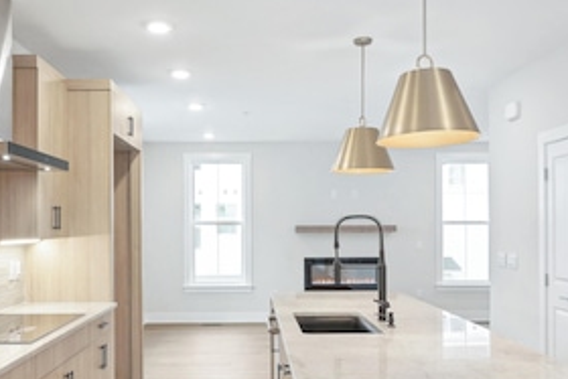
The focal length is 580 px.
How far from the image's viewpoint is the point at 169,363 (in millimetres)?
5785

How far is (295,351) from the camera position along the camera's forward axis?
2.15 metres

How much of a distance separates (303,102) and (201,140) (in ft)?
9.07

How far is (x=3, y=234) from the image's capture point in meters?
3.25

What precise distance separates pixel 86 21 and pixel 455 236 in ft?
20.9

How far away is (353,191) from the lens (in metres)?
8.33

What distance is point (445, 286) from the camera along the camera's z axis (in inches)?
326

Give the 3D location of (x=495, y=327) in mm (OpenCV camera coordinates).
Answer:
(1846, 1217, 5063)

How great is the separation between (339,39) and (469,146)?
5.05 m

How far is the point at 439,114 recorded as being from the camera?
234 centimetres

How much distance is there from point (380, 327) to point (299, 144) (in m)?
5.81

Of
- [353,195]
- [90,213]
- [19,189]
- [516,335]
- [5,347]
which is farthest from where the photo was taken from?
[353,195]

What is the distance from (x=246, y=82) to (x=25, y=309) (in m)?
2.57

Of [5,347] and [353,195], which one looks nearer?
[5,347]

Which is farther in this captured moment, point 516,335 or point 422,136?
point 516,335

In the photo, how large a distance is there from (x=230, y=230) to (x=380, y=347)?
243 inches

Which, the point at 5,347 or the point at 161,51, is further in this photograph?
the point at 161,51

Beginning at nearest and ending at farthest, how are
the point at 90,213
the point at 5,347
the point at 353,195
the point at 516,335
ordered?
the point at 5,347 < the point at 90,213 < the point at 516,335 < the point at 353,195

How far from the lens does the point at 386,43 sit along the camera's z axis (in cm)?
403

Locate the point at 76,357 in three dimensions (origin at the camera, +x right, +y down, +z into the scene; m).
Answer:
(-1.13, 0.92, 3.05)

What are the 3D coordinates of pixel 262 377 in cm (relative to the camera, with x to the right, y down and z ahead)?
(-20, 175, 525)

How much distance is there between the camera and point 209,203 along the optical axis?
327 inches

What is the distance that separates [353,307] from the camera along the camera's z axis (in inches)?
135
